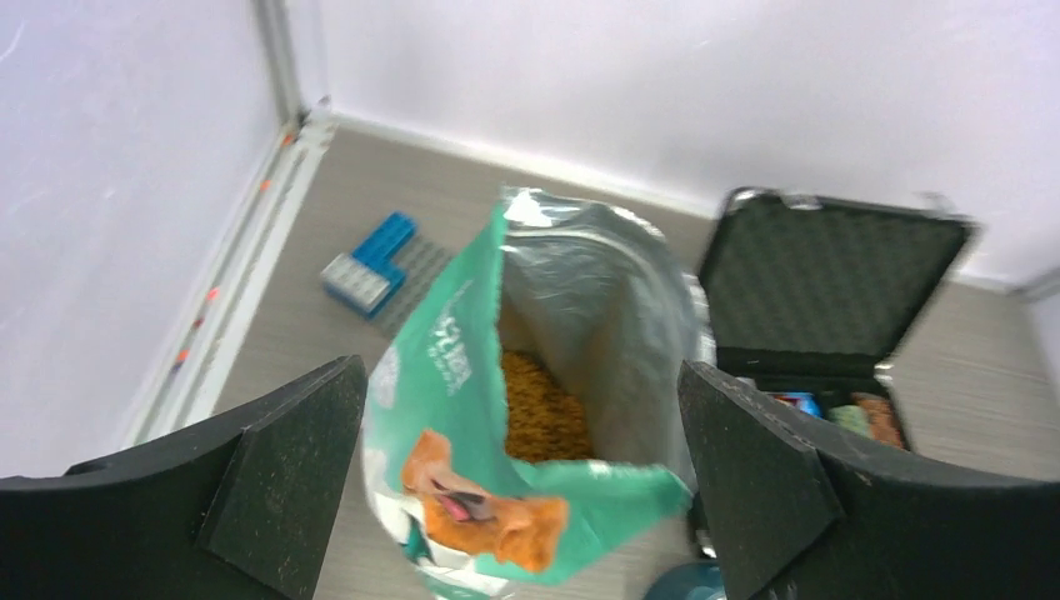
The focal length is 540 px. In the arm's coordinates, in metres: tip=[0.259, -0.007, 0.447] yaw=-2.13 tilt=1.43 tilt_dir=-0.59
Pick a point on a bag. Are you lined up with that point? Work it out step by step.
Bag: at (438, 375)
Going straight down, the gripper lands at: (466, 471)
Error right in the image ≈ -0.016 m
Error up in the image ≈ 0.052 m
Image right, in the arm's axes = (cos(yaw), sin(yaw)) = (cos(-2.13), sin(-2.13)) = (-0.531, -0.848)
Image up, in the arm's axes = (-sin(yaw), cos(yaw)) = (0.848, -0.531)
Move = error right × image right + error up × image up = -0.016 × (-0.531, -0.848) + 0.052 × (0.848, -0.531) = (0.053, -0.014) m
Goal = tip + move = (0.259, -0.007) + (0.053, -0.014) = (0.312, -0.021) m
Length of the move = √(0.053² + (-0.014)²) = 0.055 m
Lined up (within 0.02 m)? 0.055 ≥ 0.02, so no
